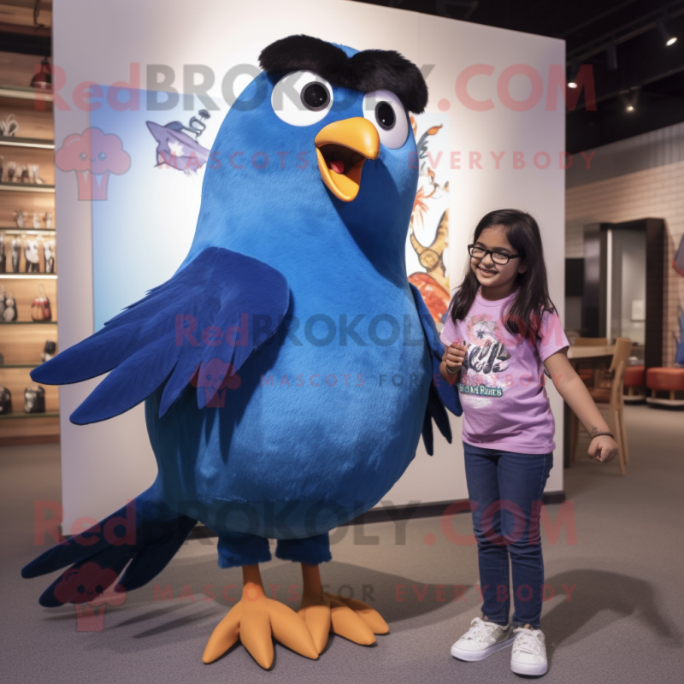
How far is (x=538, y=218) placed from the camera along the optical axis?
3.21m

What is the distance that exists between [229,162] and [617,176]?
8036 millimetres

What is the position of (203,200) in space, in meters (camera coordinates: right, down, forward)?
(-0.35, -0.35, 1.62)

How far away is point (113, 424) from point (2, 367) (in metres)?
2.85

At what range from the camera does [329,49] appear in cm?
144

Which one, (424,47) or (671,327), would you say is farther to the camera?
(671,327)

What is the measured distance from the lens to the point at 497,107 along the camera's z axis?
312 centimetres

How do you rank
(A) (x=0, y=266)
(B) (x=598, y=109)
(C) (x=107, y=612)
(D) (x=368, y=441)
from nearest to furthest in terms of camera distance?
1. (D) (x=368, y=441)
2. (C) (x=107, y=612)
3. (A) (x=0, y=266)
4. (B) (x=598, y=109)

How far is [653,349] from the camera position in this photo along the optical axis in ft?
24.6

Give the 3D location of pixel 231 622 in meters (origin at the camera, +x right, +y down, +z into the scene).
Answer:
(-0.28, 0.72, 1.68)

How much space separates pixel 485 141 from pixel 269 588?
2.21m

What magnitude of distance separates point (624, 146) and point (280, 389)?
27.0ft

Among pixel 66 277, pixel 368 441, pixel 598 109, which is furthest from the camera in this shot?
pixel 598 109

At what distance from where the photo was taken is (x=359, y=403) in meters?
1.37

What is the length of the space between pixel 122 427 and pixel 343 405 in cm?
158

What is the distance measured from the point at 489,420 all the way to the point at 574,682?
650 millimetres

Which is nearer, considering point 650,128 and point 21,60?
point 21,60

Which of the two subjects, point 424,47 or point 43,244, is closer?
point 424,47

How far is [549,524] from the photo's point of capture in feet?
9.43

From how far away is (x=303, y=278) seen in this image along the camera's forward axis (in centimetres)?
142

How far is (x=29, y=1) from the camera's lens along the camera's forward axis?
5.11 m

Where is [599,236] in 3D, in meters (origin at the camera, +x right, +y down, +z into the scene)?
(3.15, -1.29, 7.97)

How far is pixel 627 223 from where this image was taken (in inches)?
309
